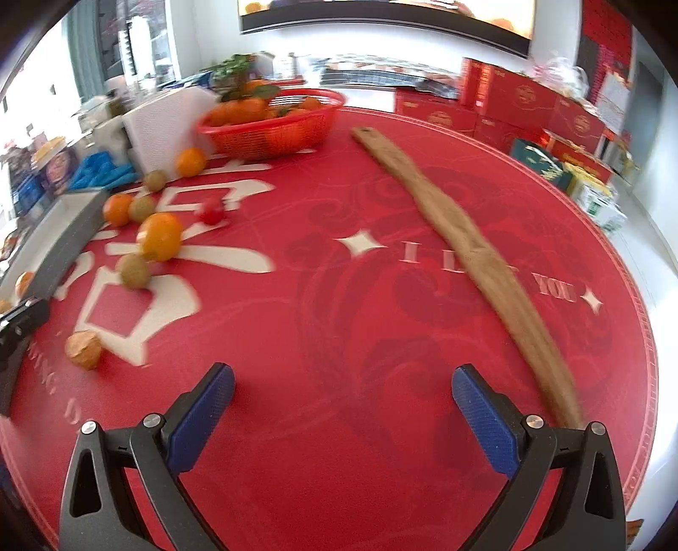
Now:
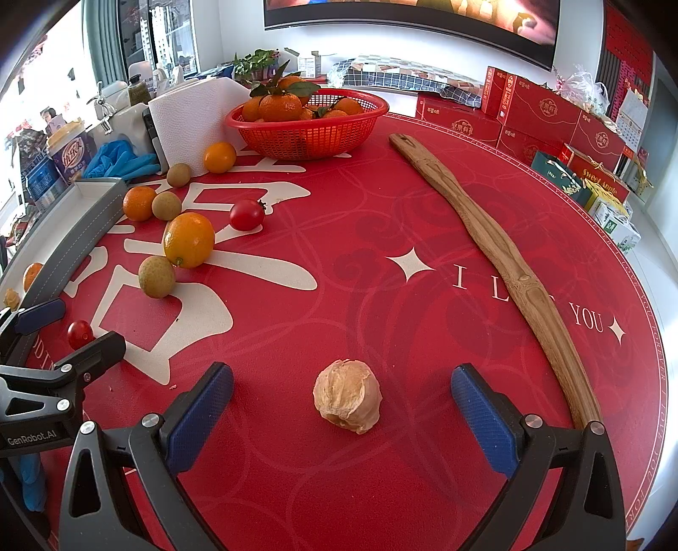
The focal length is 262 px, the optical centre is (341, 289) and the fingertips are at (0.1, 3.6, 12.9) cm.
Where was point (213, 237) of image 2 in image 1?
[182, 233]
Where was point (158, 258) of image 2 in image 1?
[133, 255]
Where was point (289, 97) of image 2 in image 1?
[252, 100]
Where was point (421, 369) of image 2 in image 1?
[365, 339]
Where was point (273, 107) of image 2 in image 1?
[238, 110]
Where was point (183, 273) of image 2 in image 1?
[156, 267]
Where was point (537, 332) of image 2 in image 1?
[492, 300]
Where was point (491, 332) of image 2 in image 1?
[443, 303]
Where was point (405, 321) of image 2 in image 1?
[350, 295]
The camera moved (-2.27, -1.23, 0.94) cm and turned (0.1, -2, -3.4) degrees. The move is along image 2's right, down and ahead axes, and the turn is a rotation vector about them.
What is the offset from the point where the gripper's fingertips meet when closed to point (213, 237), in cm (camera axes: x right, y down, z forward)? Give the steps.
Match in image 1: (182, 233)
Lens distortion: too large to triangulate
Depth by eye: about 14.6 cm
Right of the camera: about -7.9 cm
Down from the camera: about -3.2 cm
From the fingertips = (right, down, depth) - fingertips = (-7.9, -3.2, 14.6) - (0.1, 3.6, 12.9) = (-8.0, -6.8, 1.7) cm
Between the fingers? no
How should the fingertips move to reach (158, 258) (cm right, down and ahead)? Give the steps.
Match in image 1: (133, 255)
Lens distortion: too large to triangulate
Depth by eye: about 12.5 cm
Right of the camera: about -10.6 cm
Down from the camera: about -1.8 cm
From the fingertips = (right, down, depth) - fingertips = (-10.6, -1.8, 12.5) - (0.1, 3.6, 12.9) = (-10.7, -5.4, -0.4) cm
Between the fingers? no
